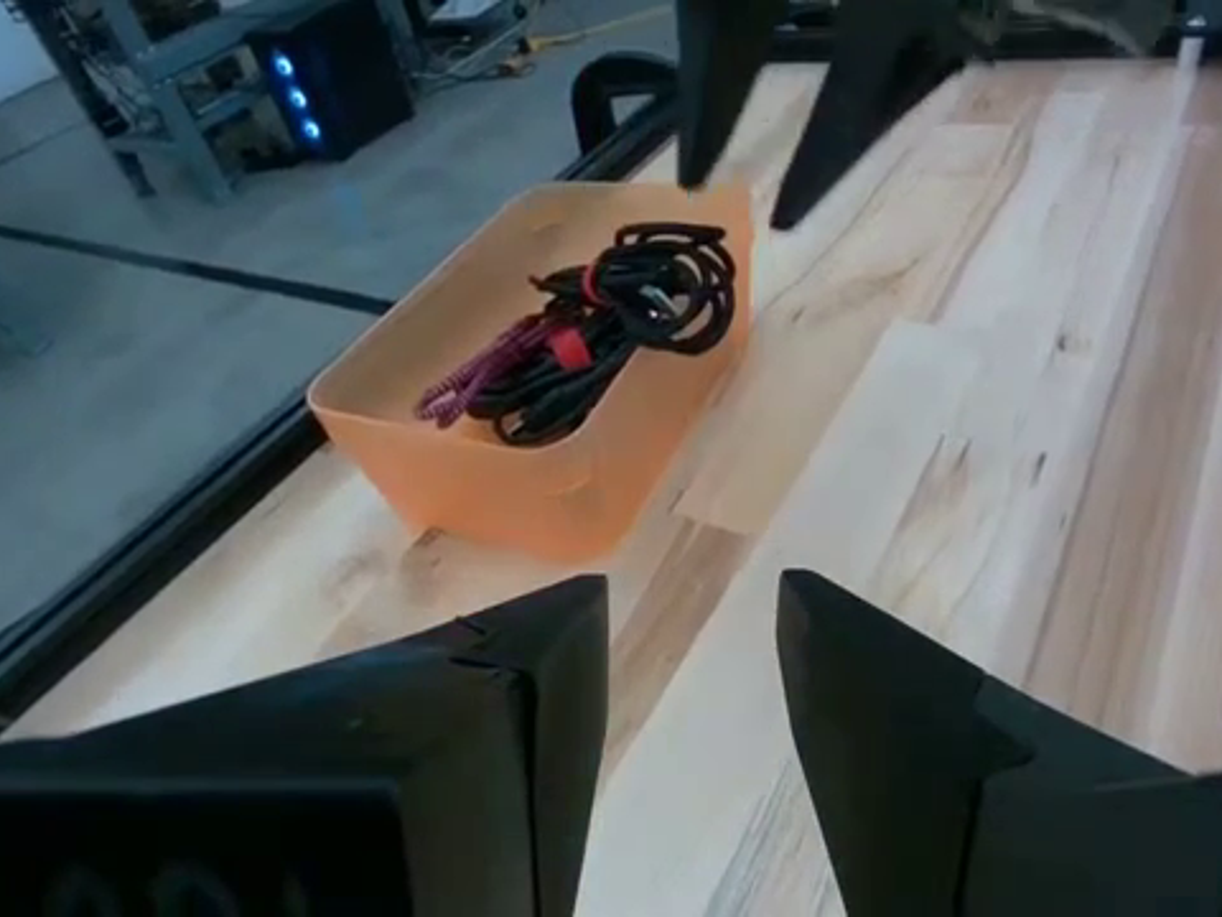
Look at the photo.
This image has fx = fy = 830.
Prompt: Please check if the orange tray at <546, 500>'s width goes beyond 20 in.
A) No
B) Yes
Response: A

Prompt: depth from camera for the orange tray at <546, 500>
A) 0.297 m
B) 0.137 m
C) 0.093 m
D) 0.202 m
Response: A

